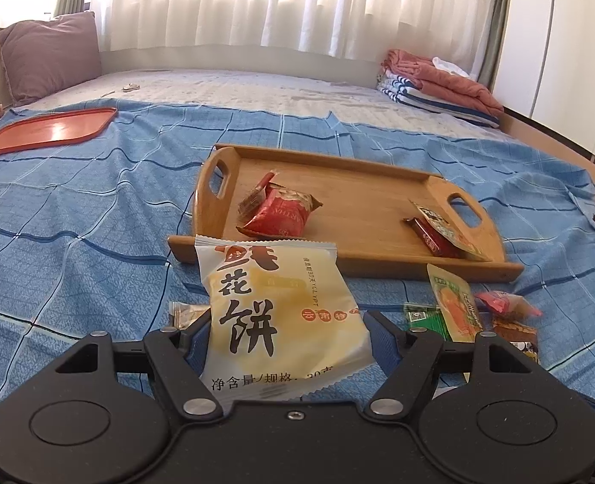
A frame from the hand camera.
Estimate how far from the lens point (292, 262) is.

162 mm

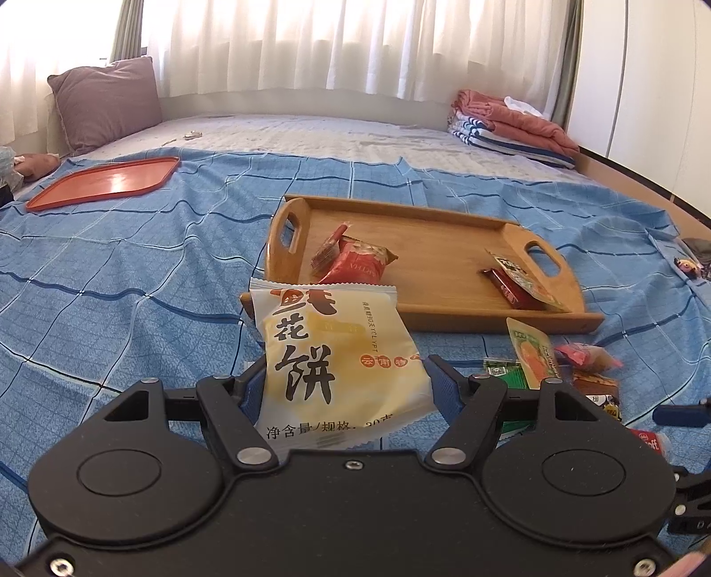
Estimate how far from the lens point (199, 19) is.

1117 mm

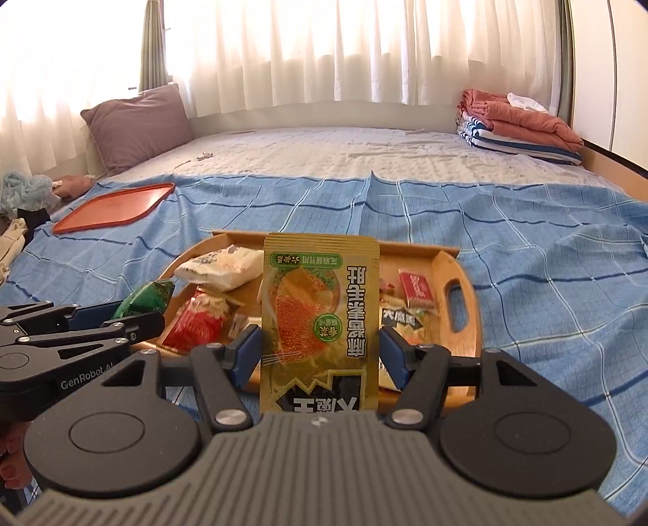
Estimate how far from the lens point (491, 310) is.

305 mm

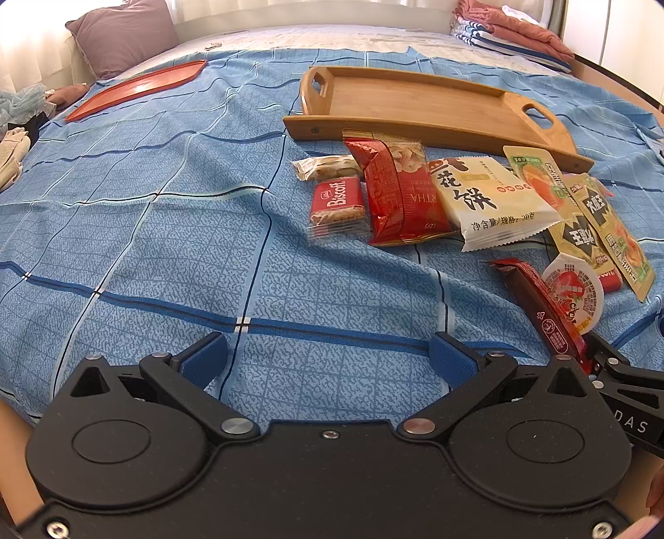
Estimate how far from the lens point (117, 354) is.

134 mm

